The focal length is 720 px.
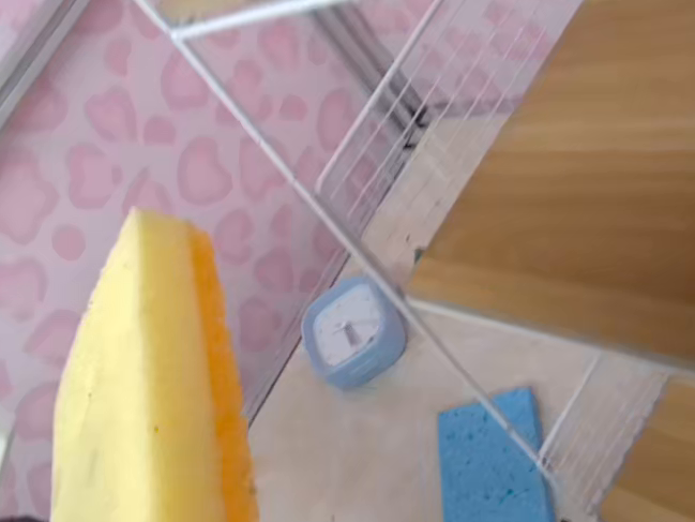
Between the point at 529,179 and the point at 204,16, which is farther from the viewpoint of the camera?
the point at 529,179

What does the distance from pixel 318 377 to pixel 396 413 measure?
112 millimetres

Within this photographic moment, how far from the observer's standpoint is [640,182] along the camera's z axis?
0.316 metres

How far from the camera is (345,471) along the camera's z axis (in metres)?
0.651

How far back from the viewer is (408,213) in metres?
0.816

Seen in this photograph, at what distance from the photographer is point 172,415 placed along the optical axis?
0.112m

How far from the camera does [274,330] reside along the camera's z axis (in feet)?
2.877

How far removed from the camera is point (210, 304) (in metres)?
0.136

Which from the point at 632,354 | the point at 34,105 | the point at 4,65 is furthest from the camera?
the point at 34,105

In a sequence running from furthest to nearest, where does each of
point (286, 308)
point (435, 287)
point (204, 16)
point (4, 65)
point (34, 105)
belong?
point (286, 308) > point (34, 105) > point (4, 65) > point (435, 287) > point (204, 16)

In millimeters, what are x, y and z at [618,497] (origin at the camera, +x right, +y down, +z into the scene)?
(166, 143, 499)

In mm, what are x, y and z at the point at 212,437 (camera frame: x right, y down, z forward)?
(-22, 27, 113)

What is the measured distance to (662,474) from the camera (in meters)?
0.493

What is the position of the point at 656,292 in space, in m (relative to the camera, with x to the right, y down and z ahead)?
(0.104, 0.011, 0.281)

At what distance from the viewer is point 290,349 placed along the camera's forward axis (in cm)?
86.4

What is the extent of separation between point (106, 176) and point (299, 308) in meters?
0.291

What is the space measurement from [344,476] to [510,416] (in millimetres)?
161

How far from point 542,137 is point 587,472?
0.862ft

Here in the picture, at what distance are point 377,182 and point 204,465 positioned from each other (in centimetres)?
82.8

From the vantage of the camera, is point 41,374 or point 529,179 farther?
point 41,374

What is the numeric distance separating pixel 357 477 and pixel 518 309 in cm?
36.8

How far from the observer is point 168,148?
76.3cm

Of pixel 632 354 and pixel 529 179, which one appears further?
pixel 529 179
